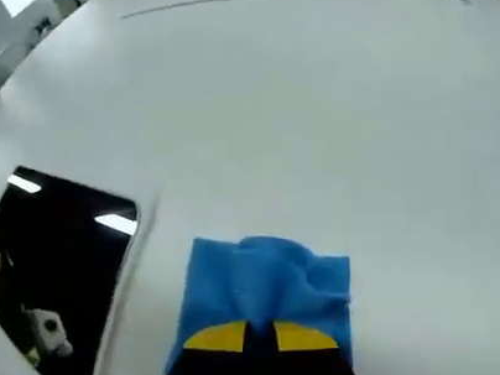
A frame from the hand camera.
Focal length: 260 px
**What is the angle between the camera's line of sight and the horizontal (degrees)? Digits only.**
61

